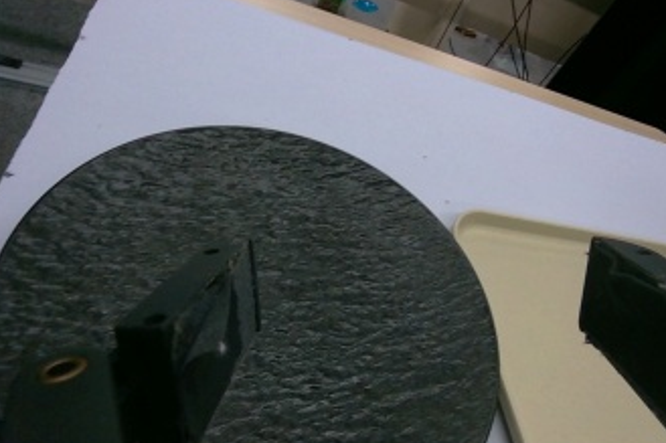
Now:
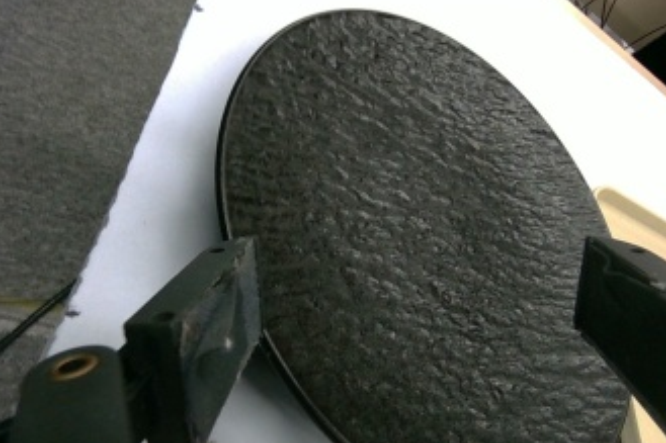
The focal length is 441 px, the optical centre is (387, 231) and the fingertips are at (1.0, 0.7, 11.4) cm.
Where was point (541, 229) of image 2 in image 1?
[392, 271]
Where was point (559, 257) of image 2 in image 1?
[414, 293]
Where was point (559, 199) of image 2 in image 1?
[408, 237]
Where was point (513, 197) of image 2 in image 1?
[357, 249]
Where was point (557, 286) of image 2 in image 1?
[414, 321]
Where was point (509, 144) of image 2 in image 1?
[347, 202]
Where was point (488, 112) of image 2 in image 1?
[320, 180]
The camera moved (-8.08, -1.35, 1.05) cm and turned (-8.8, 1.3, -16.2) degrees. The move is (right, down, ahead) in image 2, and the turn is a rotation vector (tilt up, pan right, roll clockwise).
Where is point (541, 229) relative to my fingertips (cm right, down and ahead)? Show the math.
Same point in image 1: (392, 271)
Lens distortion: small
With the camera's turn undone = (392, 271) rotated by (8.8, -1.3, 16.2) degrees = (380, 202)
Disparity in x = 380 - 541 = -161 px
Pixels from centre = 380 - 387 = -7 px
Depth = (focal length * move right - pixels from centre * move ahead) / disparity = (441 * (-8.08) - (-7) * 1.05) / (-161) = (-3563.28 - (-7.35)) / (-161) = -3555.93 / (-161) = 22.1 cm
Right of the camera = (x - centre x) * depth / focal length = (541 - 387) * 22.1 / 441 = 7.7 cm
Down from the camera = (y - centre y) * depth / focal length = (229 - 231) * 22.1 / 441 = -0.1 cm
From the fingertips = (right, down, depth) - fingertips = (7.7, -0.1, 22.1) - (1.0, 0.7, 11.4) = (6.7, -0.8, 10.7) cm
Between the fingers? no
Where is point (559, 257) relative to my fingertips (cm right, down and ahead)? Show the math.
Same point in image 1: (414, 293)
Lens distortion: small
With the camera's turn undone = (414, 293) rotated by (8.8, -1.3, 16.2) degrees = (395, 229)
Disparity in x = 395 - 559 = -164 px
Pixels from centre = 395 - 387 = 8 px
Depth = (focal length * move right - pixels from centre * move ahead) / disparity = (441 * (-8.08) - 8 * 1.05) / (-164) = (-3563.28 - 8.4) / (-164) = -3571.68 / (-164) = 21.8 cm
Right of the camera = (x - centre x) * depth / focal length = (559 - 387) * 21.8 / 441 = 8.5 cm
Down from the camera = (y - centre y) * depth / focal length = (257 - 231) * 21.8 / 441 = 1.3 cm
From the fingertips = (right, down, depth) - fingertips = (8.5, 1.3, 21.8) - (1.0, 0.7, 11.4) = (7.5, 0.6, 10.4) cm
Between the fingers? no
